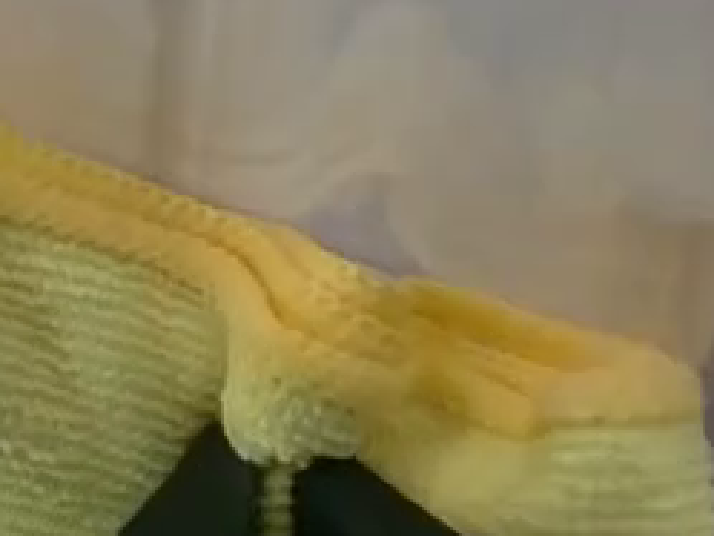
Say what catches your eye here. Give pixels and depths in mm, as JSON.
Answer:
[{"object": "yellow towel", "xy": [293, 411], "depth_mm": 92}]

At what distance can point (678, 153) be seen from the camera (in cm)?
11.7

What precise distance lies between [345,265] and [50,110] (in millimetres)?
37

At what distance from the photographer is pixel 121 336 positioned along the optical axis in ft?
0.31

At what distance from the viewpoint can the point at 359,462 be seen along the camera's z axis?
0.10 m

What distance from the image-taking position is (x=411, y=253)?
107 millimetres

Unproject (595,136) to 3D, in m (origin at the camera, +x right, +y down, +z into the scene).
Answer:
(0.027, -0.015, 0.114)

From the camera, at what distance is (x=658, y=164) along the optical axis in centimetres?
11.6

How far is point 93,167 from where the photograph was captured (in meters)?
0.10

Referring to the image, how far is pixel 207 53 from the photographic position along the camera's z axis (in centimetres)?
10.4

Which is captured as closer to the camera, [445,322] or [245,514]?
[245,514]

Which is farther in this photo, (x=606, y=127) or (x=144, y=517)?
(x=606, y=127)

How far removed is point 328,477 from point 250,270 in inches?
0.90

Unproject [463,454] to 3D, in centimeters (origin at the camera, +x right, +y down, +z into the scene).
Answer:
(1.0, 1.9, 9.7)

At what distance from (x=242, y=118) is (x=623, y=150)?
1.75 inches

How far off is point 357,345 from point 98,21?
4.6 cm

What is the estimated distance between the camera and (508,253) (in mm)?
111
